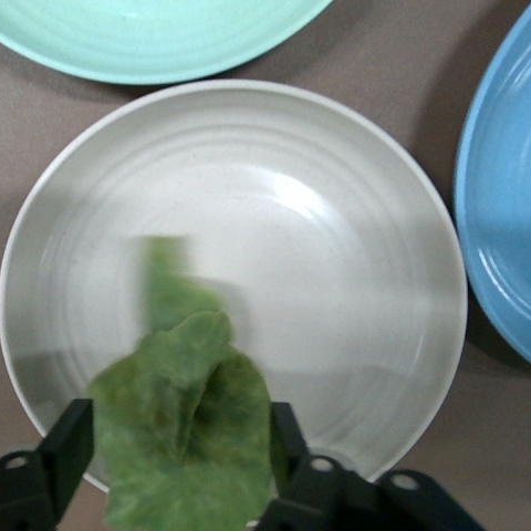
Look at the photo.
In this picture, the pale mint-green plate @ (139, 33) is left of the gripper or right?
Left

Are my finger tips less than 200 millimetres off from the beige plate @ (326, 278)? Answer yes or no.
Yes

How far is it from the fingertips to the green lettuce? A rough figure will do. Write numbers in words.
Thirteen millimetres

